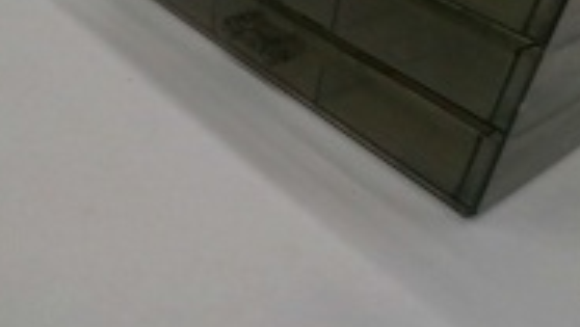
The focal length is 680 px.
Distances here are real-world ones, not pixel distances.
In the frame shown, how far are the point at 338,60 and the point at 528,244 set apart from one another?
9.6cm

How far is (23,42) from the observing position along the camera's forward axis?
0.300 meters

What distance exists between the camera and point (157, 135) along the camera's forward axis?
26.1cm

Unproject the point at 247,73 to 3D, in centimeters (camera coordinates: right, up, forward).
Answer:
(-2.0, 4.1, 30.8)

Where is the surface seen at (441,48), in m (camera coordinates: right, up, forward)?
(0.051, 0.040, 0.236)

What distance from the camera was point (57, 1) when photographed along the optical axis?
337 mm

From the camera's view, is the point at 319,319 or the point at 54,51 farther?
the point at 54,51

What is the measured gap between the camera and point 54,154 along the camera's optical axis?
24.3 cm

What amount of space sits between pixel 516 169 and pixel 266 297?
108 mm

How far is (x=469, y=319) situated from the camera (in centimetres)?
21.5

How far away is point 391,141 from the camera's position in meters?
0.267

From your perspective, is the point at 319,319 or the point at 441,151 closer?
the point at 319,319

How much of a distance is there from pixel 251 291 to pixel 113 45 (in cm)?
15.6

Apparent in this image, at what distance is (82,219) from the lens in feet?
0.721

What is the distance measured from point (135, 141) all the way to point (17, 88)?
0.201ft

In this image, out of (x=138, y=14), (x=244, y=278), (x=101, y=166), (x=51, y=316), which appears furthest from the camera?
(x=138, y=14)

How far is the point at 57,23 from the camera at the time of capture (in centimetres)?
31.8

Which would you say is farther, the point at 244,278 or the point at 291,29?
the point at 291,29

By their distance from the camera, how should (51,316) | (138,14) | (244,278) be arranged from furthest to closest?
(138,14)
(244,278)
(51,316)

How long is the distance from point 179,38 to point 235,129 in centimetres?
7.6

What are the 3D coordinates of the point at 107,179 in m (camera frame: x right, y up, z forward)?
(-0.065, -0.006, 0.237)

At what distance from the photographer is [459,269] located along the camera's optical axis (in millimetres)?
231

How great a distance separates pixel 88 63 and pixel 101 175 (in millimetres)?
78
